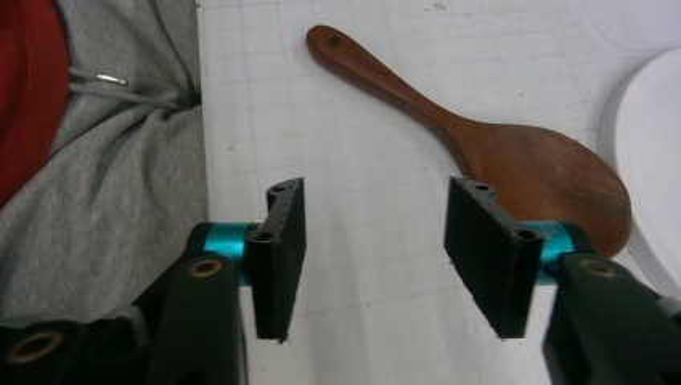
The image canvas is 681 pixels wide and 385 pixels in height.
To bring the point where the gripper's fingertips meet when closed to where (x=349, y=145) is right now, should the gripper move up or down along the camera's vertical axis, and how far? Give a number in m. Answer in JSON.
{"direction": "up", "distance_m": 0.034}

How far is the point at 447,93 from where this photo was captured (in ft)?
0.721

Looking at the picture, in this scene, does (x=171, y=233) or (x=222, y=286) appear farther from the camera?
(x=171, y=233)

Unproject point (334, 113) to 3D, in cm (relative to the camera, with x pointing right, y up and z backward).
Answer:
(-0.3, 4.7, -20.9)

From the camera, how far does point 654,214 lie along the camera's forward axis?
0.624ft

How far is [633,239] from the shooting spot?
193 millimetres

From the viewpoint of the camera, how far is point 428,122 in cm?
20.3

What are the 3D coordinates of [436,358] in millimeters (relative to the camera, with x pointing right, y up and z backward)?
(47, -82, -171)

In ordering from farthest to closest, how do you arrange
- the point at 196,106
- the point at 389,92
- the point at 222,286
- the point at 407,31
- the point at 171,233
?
1. the point at 196,106
2. the point at 171,233
3. the point at 407,31
4. the point at 389,92
5. the point at 222,286

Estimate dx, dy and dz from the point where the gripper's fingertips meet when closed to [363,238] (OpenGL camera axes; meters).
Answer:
(0.004, -0.018, -0.074)

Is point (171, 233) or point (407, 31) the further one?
point (171, 233)

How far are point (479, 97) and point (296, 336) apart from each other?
0.585ft

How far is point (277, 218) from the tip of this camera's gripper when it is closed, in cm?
3.9

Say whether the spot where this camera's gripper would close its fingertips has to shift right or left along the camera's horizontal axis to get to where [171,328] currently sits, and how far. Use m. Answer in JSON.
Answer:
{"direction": "left", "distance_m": 0.034}

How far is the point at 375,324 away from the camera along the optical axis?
0.174m

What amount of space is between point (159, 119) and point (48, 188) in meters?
0.096

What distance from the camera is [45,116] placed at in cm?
24.9

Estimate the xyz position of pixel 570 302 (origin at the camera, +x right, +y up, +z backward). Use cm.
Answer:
(4.1, -2.0, -6.2)

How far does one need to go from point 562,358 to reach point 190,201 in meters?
0.259

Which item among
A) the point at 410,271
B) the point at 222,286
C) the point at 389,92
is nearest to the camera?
the point at 222,286

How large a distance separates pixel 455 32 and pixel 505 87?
0.166 ft

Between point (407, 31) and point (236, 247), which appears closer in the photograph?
point (236, 247)

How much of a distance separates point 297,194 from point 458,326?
123mm

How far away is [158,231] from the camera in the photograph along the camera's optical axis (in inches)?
10.34

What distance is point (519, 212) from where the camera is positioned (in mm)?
180

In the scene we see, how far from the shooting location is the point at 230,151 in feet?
0.644

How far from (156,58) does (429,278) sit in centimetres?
31.9
